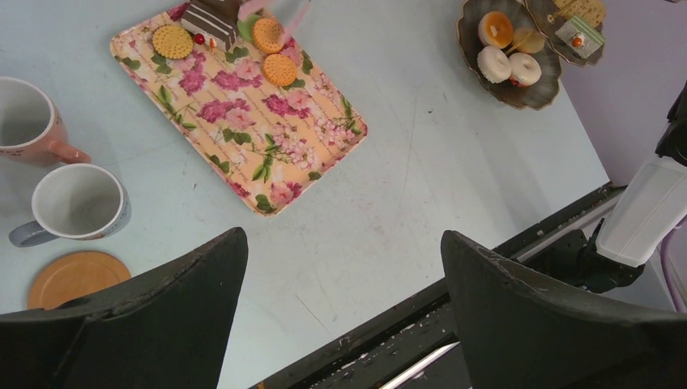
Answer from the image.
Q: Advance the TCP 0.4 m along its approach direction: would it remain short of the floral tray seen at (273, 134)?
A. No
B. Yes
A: A
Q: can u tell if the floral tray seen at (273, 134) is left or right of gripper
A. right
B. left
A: B
